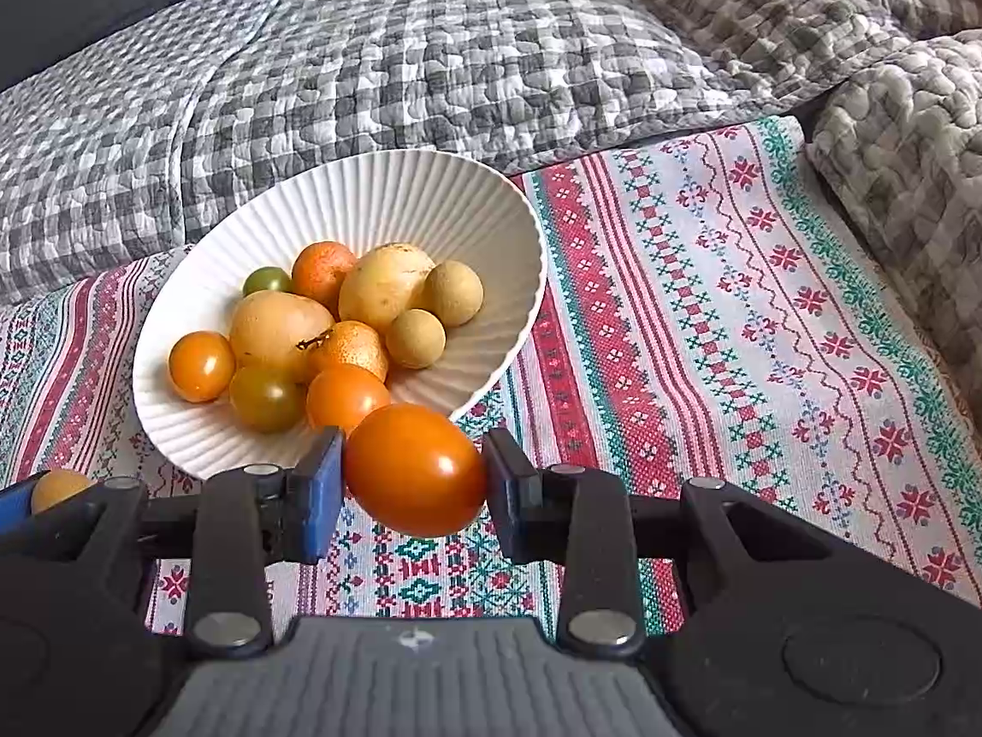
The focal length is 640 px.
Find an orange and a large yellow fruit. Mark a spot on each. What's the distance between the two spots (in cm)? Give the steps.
Orange: at (349, 341), depth ≈ 25.8 cm
Large yellow fruit: at (382, 282), depth ≈ 27.8 cm
Difference in the image plane ≈ 2.7 cm
Depth difference = 27.8 - 25.8 = 2.0 cm
Total distance = sqrt(difference in the image plane^2 + depth difference^2) = sqrt(2.7^2 + 2.0^2) = 3.4 cm
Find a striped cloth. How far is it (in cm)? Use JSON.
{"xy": [715, 325], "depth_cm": 25.5}
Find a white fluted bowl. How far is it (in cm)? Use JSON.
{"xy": [449, 205], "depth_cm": 32.4}
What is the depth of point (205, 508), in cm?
8.2
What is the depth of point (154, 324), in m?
0.320
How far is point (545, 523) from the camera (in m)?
0.096
